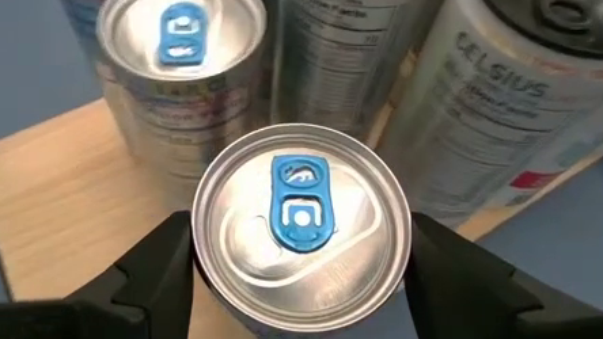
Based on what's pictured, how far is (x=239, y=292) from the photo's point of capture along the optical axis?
0.292 feet

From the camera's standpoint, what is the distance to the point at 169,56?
0.436ft

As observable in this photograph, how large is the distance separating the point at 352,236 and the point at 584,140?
0.492 feet

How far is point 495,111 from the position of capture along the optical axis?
5.60 inches

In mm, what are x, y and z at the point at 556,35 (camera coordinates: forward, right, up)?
(123, 68, 36)

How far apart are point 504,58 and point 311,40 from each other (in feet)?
0.232

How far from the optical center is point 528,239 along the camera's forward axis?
0.315 m

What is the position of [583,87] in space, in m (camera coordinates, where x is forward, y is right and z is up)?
(0.131, 0.079, 0.023)

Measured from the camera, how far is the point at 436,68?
0.490 ft

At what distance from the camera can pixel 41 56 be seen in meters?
0.337

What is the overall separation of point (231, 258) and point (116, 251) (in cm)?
16.2

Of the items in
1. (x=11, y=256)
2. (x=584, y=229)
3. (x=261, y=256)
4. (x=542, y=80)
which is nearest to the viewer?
(x=261, y=256)

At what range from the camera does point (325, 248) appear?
0.097m

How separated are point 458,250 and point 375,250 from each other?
0.057 feet

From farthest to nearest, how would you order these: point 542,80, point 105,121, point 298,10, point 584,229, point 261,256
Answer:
1. point 584,229
2. point 105,121
3. point 298,10
4. point 542,80
5. point 261,256

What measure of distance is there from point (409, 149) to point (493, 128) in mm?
38

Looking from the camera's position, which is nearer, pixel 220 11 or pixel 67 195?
pixel 220 11

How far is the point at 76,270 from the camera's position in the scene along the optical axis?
0.221 metres

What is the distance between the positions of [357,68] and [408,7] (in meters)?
0.030

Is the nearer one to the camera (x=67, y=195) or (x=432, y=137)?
(x=432, y=137)

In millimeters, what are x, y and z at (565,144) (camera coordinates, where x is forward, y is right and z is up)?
(199, 113, 11)

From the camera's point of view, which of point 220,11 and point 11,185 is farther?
point 11,185

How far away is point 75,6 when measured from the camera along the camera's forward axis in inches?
6.57
